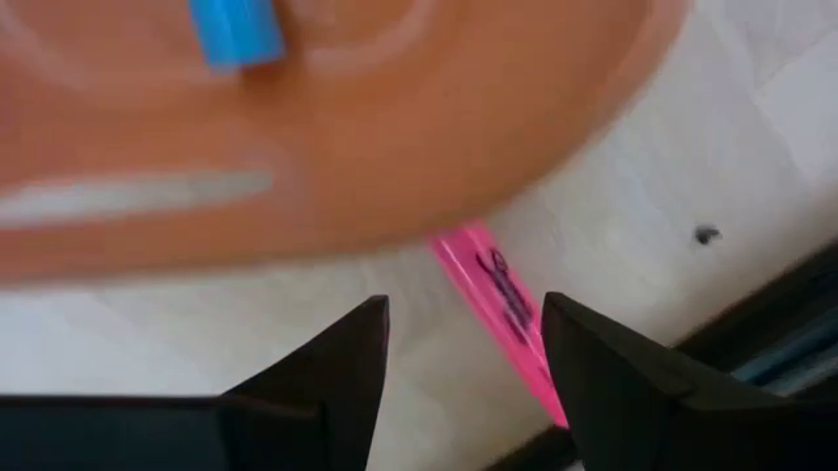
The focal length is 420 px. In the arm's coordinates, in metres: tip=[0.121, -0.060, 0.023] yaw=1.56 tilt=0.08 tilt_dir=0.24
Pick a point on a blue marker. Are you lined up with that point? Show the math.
Blue marker: pixel (240, 34)
Going straight down, the gripper lands at: (450, 245)
Error right in the picture: about -0.054 m
Error up in the picture: about 0.064 m
Picture right, in the arm's axes = (cos(yaw), sin(yaw)) = (cos(1.56), sin(1.56)) = (0.011, 1.000)
Picture up, in the arm's axes = (-sin(yaw), cos(yaw)) = (-1.000, 0.011)
Move = error right * picture right + error up * picture up = -0.054 * (0.011, 1.000) + 0.064 * (-1.000, 0.011) = (-0.065, -0.053) m
New position = tip + move = (0.121, -0.060) + (-0.065, -0.053) = (0.056, -0.113) m
Length of the move = sqrt((-0.065)^2 + (-0.053)^2) = 0.084 m
Lined up (within 0.02 m)? 0.084 >= 0.02, so no
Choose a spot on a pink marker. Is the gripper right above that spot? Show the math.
Pink marker: pixel (499, 298)
Going straight down, the gripper lands at: (450, 245)
Error right in the picture: about 0.018 m
Error up in the picture: about -0.021 m
Picture right, in the arm's axes = (cos(yaw), sin(yaw)) = (cos(1.56), sin(1.56)) = (0.011, 1.000)
Picture up, in the arm's axes = (-sin(yaw), cos(yaw)) = (-1.000, 0.011)
Move = error right * picture right + error up * picture up = 0.018 * (0.011, 1.000) + (-0.021) * (-1.000, 0.011) = (0.021, 0.018) m
New position = tip + move = (0.121, -0.060) + (0.021, 0.018) = (0.142, -0.042) m
Length of the move = sqrt(0.021^2 + 0.018^2) = 0.028 m
Lined up (within 0.02 m)? 0.028 >= 0.02, so no
